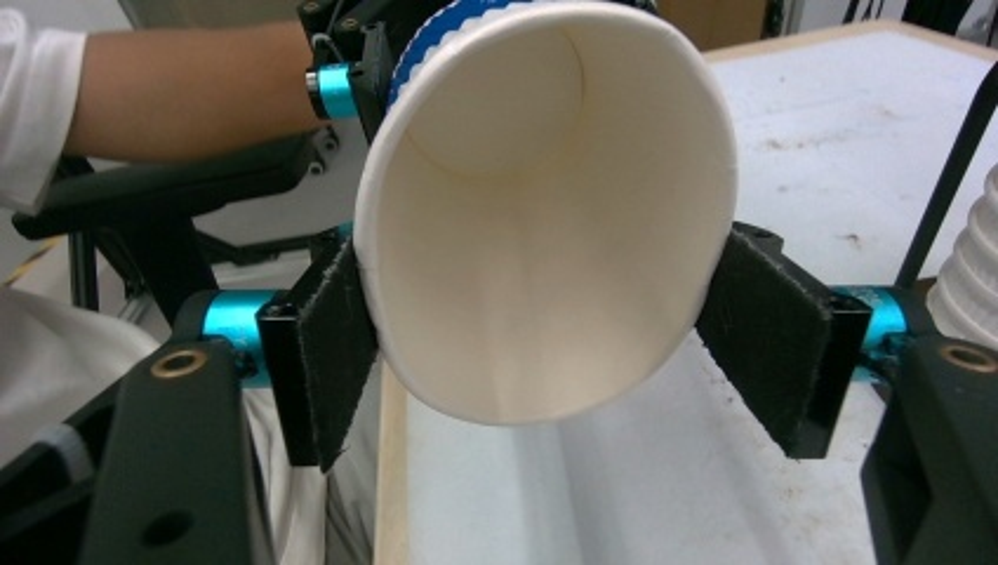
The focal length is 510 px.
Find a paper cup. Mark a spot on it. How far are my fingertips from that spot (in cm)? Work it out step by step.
Where the fingertips would meet: pixel (539, 311), depth: about 11.2 cm
Paper cup: pixel (544, 203), depth: about 15.4 cm
Ahead = object depth - fingertip depth = 15.4 - 11.2 = 4.2 cm
Right of the fingertips: about 0.5 cm
Down from the fingertips: about -3.0 cm
Straight-line distance = sqrt(ahead^2 + right^2 + down^2) = sqrt(4.2^2 + 0.5^2 + (-3.0)^2) = 5.2 cm
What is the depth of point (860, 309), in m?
0.07
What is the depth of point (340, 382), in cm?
8.3
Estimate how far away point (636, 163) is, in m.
0.12
